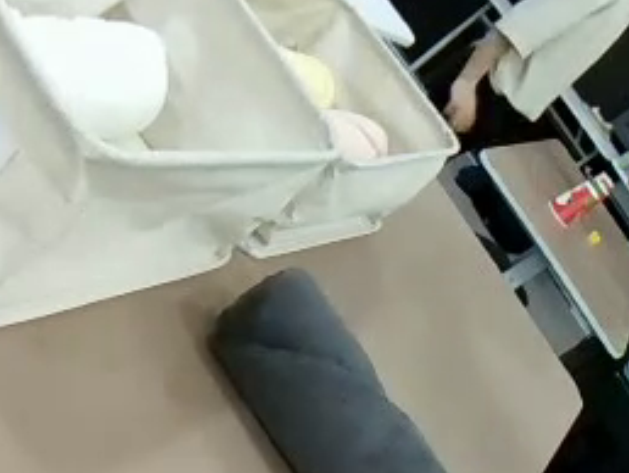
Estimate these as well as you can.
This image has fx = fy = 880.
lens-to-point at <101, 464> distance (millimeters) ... 454
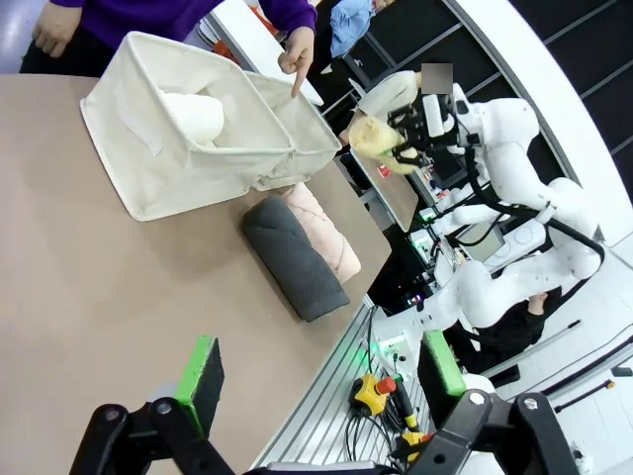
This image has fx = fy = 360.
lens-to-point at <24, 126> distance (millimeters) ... 321
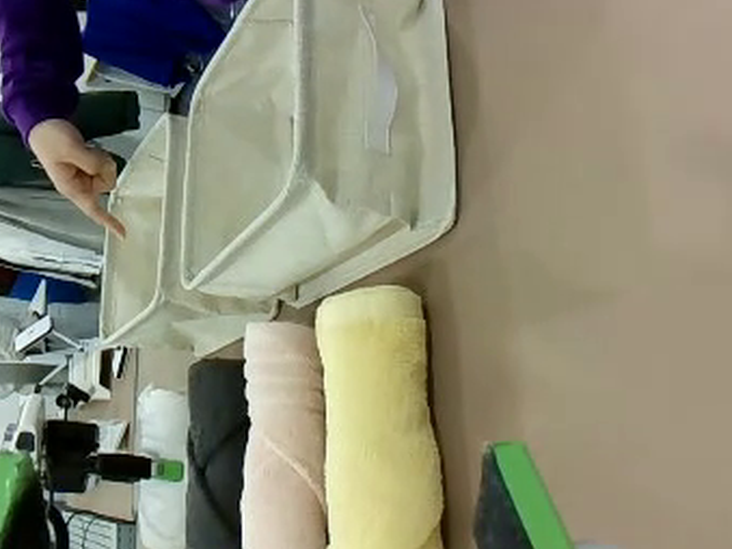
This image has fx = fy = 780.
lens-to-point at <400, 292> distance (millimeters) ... 555
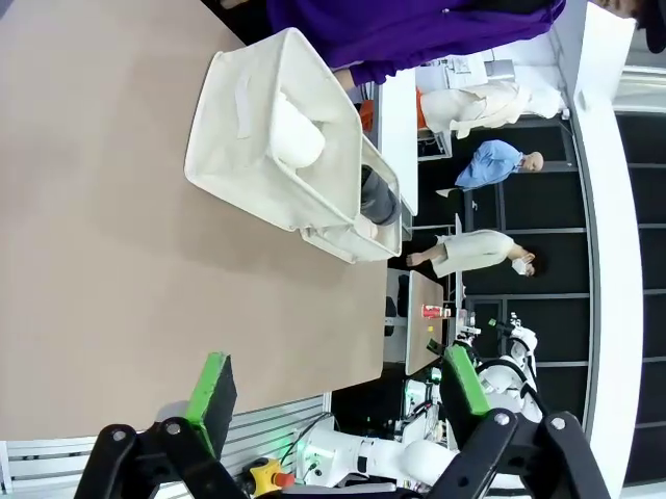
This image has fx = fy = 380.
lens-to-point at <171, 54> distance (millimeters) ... 422
